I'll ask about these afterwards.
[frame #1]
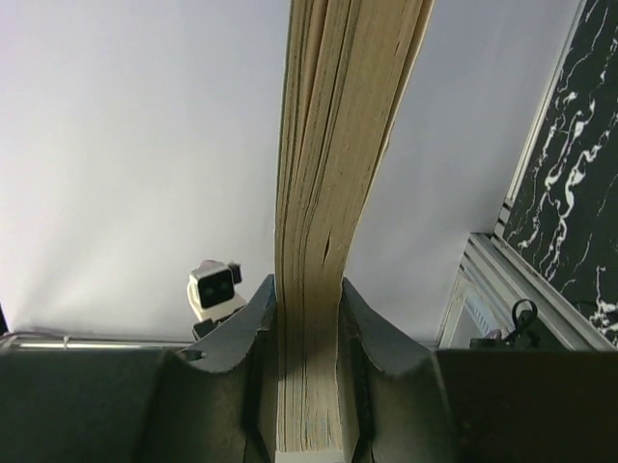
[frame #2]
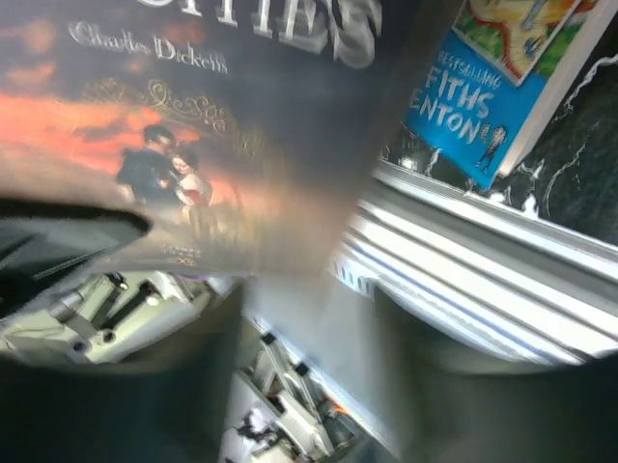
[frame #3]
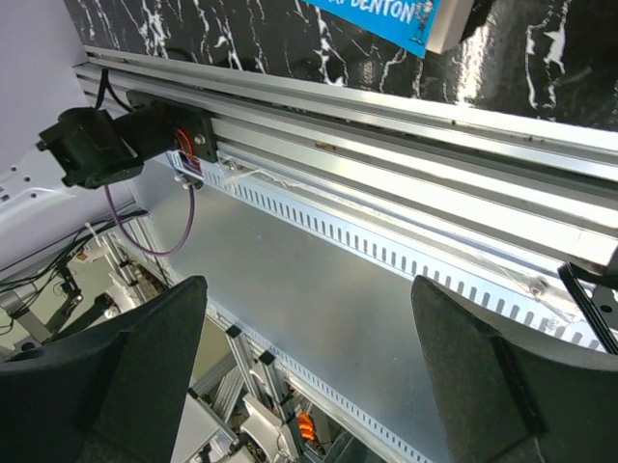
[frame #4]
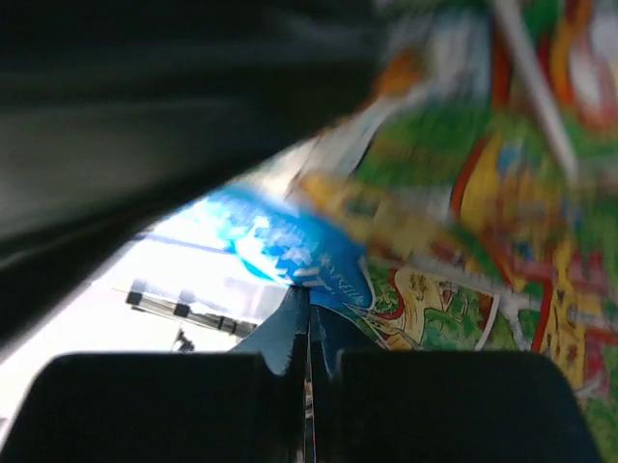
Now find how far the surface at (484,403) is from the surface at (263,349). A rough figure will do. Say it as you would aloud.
six centimetres
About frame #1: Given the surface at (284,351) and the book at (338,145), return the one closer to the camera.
the book at (338,145)
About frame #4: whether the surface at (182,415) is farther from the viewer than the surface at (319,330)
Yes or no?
no
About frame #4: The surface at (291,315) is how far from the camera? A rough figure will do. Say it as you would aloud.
ten centimetres
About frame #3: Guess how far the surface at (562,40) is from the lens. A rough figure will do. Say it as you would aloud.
nineteen centimetres
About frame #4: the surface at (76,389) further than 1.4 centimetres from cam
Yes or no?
yes
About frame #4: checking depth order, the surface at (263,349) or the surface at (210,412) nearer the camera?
the surface at (210,412)
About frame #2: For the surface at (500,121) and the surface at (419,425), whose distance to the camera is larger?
the surface at (500,121)
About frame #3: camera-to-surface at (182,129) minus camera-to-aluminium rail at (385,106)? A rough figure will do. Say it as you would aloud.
twenty-one centimetres
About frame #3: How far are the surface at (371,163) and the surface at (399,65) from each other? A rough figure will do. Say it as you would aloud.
nine centimetres
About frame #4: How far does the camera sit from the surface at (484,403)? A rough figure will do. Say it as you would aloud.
three centimetres
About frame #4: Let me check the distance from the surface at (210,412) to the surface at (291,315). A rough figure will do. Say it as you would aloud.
seven centimetres
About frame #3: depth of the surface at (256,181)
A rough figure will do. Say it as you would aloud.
forty-five centimetres
